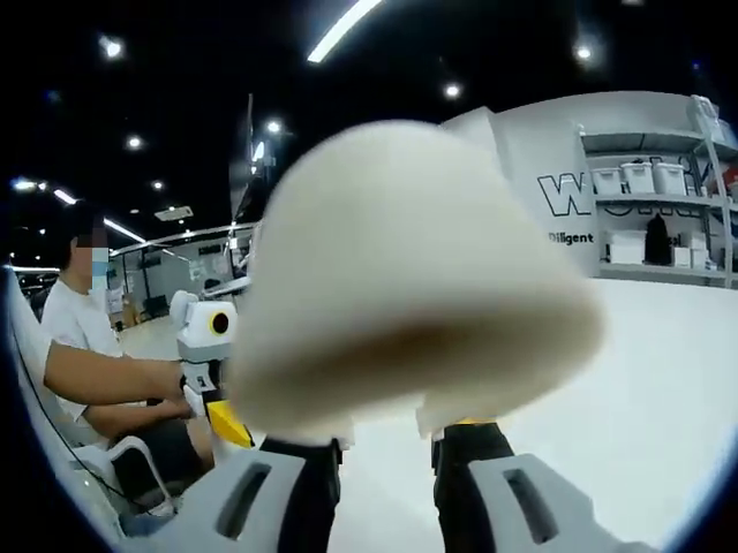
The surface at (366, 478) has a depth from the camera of 15.5 cm.
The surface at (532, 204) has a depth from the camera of 218.6 cm.
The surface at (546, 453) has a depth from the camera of 13.6 cm.
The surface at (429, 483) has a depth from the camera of 14.2 cm.
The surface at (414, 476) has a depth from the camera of 15.2 cm.
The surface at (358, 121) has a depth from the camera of 280.1 cm.
